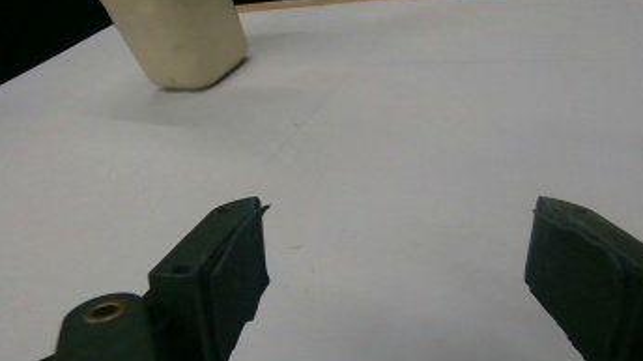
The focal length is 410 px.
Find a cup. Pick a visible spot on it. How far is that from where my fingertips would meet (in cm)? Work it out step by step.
Where the fingertips would meet: pixel (396, 236), depth ≈ 11.2 cm
Cup: pixel (178, 36), depth ≈ 32.3 cm
Ahead = object depth − fingertip depth = 32.3 − 11.2 = 21.1 cm
Right of the fingertips ≈ -15.7 cm
Down from the fingertips ≈ -14.8 cm
Total distance = √(ahead² + right² + down²) = √(21.1² + (-15.7)² + (-14.8)²) = 30.2 cm
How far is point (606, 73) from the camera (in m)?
0.242
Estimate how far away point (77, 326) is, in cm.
6.2
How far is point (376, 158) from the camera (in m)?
0.231
